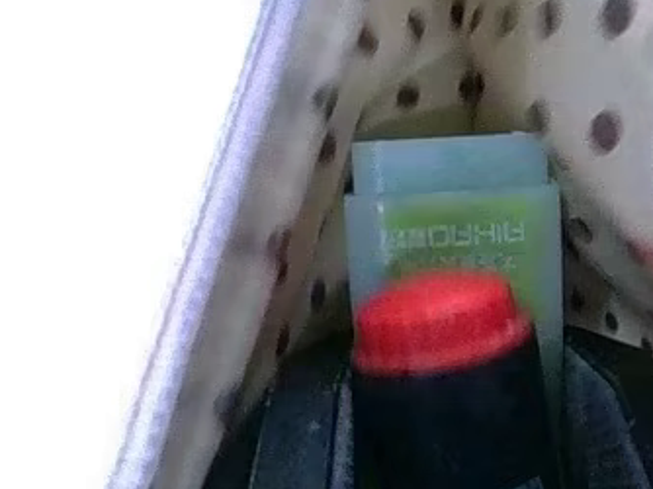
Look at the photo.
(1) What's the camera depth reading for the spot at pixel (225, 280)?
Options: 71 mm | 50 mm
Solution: 71 mm
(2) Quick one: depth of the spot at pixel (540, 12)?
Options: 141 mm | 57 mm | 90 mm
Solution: 90 mm
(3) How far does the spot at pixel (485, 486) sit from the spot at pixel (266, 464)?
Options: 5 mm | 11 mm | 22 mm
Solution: 22 mm
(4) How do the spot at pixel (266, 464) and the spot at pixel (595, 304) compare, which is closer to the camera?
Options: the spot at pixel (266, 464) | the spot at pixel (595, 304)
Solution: the spot at pixel (266, 464)
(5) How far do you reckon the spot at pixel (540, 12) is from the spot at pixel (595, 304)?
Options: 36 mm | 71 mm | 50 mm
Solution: 36 mm
